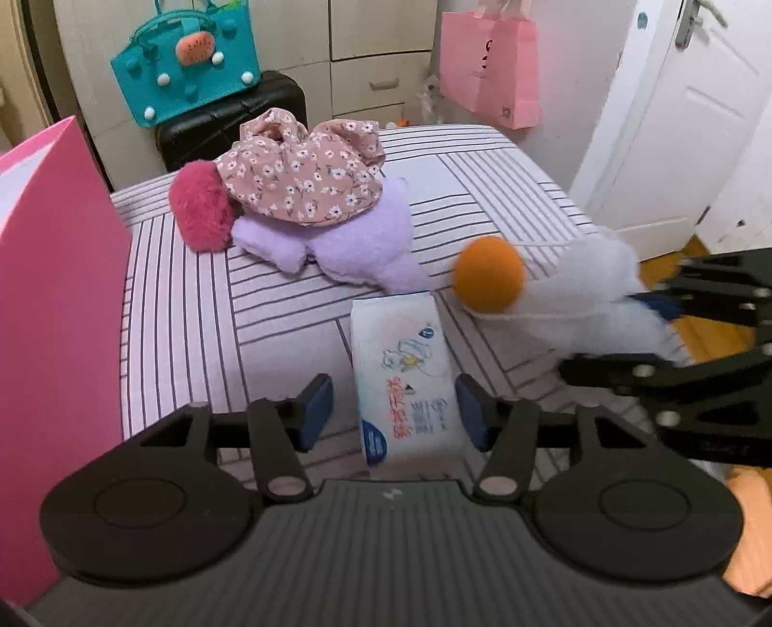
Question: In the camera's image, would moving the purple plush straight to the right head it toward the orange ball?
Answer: yes

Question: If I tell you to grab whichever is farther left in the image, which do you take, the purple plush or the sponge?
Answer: the purple plush

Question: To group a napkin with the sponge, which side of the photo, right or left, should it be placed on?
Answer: right

